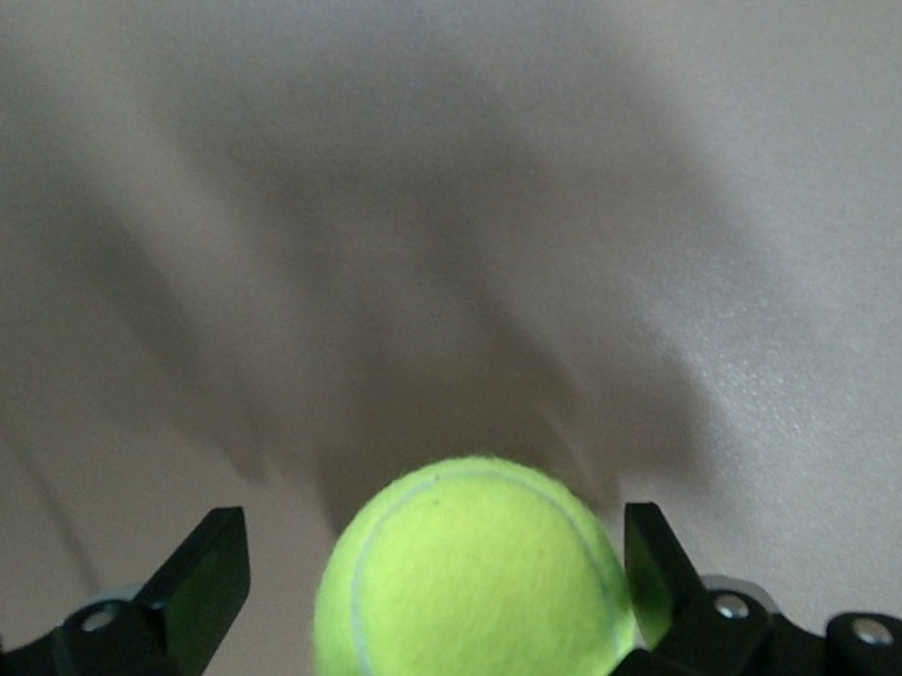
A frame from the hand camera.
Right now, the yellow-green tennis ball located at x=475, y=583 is 3.7 cm from the gripper tips.
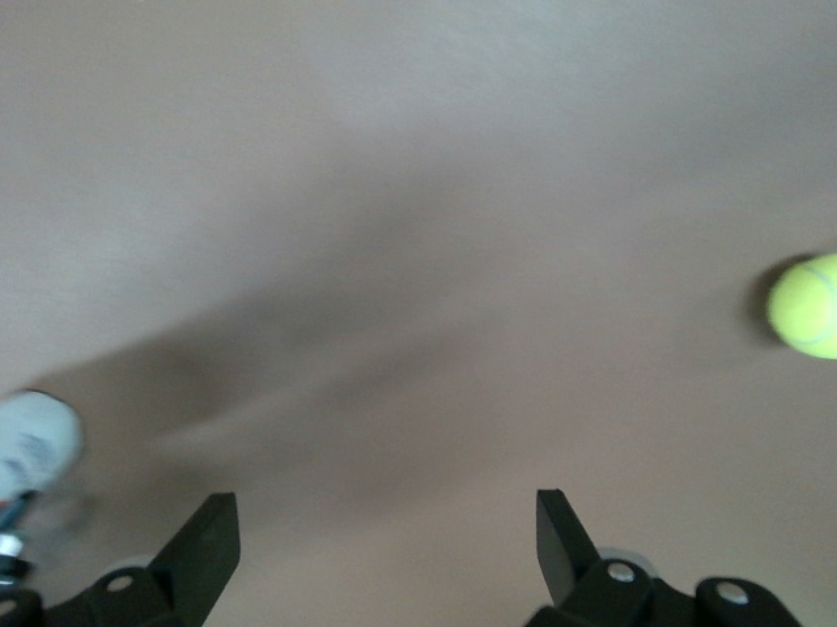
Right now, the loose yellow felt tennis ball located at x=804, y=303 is 29.5 cm from the gripper tips.
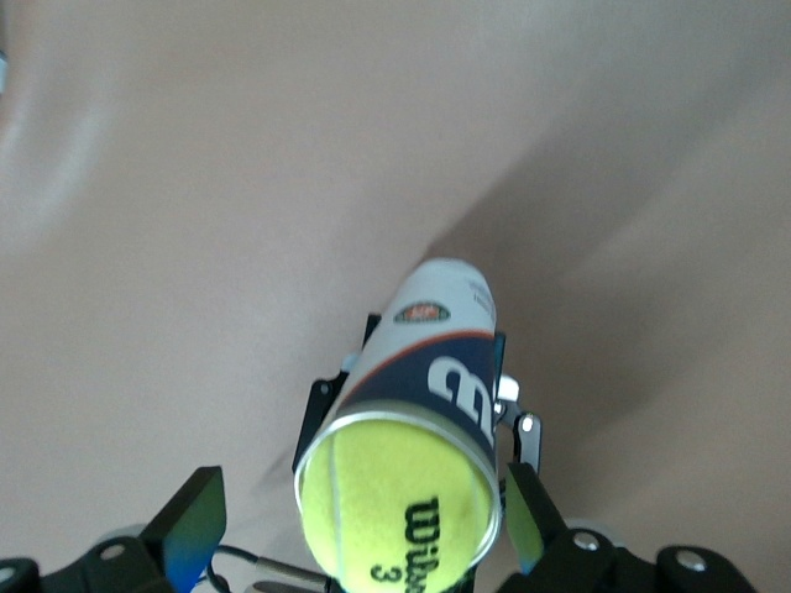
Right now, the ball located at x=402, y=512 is 1.9 cm from the gripper tips.
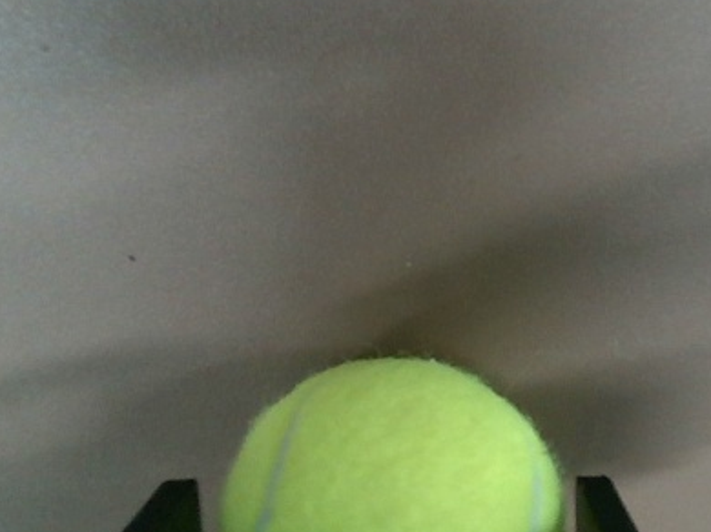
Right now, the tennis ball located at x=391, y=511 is 5.6 cm from the gripper tips.
